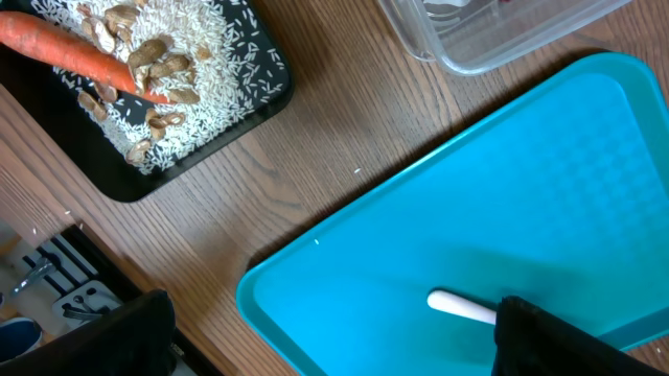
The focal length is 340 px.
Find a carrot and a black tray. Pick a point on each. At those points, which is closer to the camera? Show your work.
Carrot: pixel (38, 40), depth ≈ 24.6 cm
Black tray: pixel (28, 78), depth ≈ 27.3 cm
Depths: 24.6 < 27.3
Answer: carrot
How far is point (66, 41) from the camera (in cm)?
25.1
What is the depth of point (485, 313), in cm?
35.4
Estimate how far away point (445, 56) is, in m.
0.251
